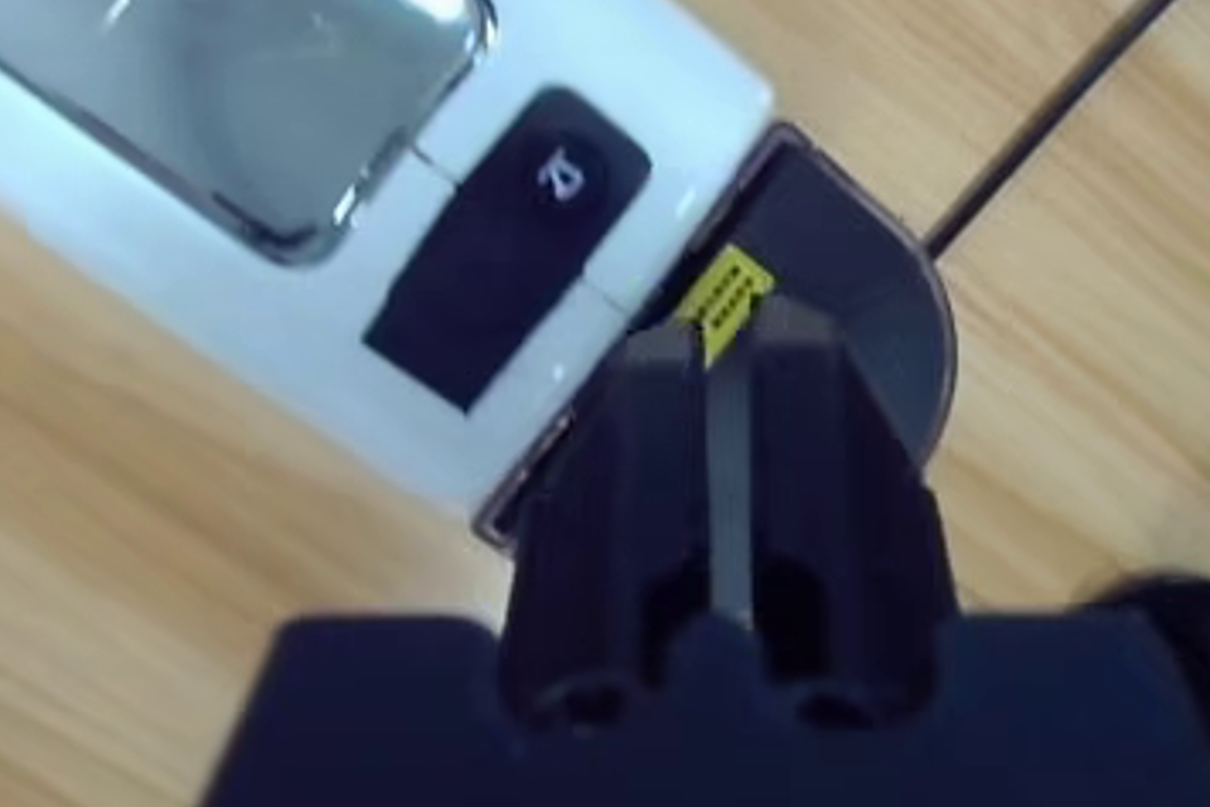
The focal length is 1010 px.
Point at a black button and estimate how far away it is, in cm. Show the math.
Pixel: (550, 192)
Opposite edges: (412, 374), (602, 120)
Size in pixels = sqrt((602 - 412)^2 + (374 - 120)^2) = 317 px
Actual size ≈ 4.7 cm
Depth = focal length * actual size / size in pixels = 1010 * 4.7 / 317 = 15.0 cm
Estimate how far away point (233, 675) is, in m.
0.363
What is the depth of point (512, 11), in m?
0.148
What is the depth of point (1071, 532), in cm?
40.2
